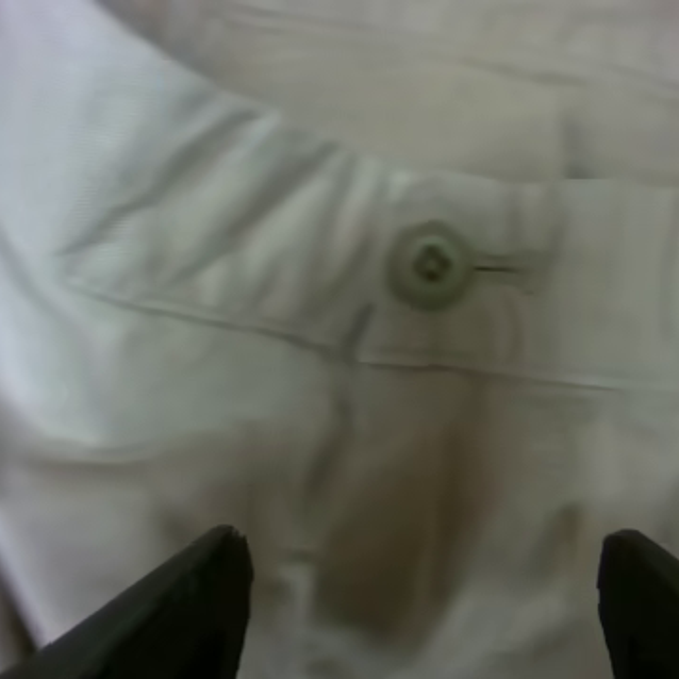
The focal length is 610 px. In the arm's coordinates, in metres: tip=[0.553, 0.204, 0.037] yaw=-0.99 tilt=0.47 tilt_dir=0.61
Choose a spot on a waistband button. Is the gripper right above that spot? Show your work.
Waistband button: pixel (429, 266)
Spot straight below the gripper: (423, 519)
Offset right in the picture ≈ 0.000 m
Offset up in the picture ≈ 0.050 m
Picture right, in the arm's axes = (cos(yaw), sin(yaw)) = (cos(-0.99), sin(-0.99)) = (0.549, -0.836)
Picture up, in the arm's axes = (-sin(yaw), cos(yaw)) = (0.836, 0.549)
Move = offset right × picture right + offset up × picture up = 0.000 × (0.549, -0.836) + 0.050 × (0.836, 0.549) = (0.042, 0.027) m
New position = tip + move = (0.553, 0.204) + (0.042, 0.027) = (0.595, 0.231) m
Distance to move = √(0.042² + 0.027²) = 0.050 m
Lined up (within 0.02 m)? 0.050 ≥ 0.02, so no
